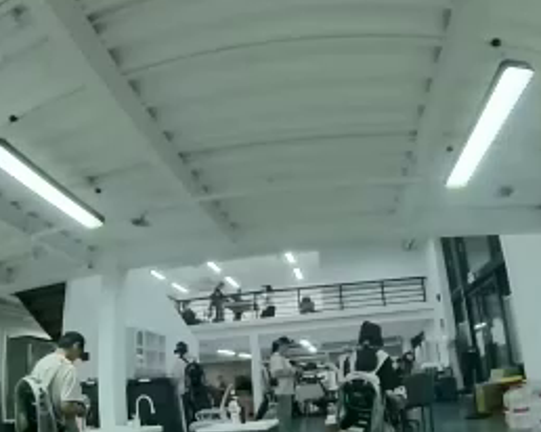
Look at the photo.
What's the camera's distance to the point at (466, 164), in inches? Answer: 81.1 in
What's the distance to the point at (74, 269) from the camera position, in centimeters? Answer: 419.7 cm
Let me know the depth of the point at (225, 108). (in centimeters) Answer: 230.9 cm
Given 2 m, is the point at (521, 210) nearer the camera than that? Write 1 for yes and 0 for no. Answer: 0
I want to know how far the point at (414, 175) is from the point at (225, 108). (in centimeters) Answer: 157.0 cm
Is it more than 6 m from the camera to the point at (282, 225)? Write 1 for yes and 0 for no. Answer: 0
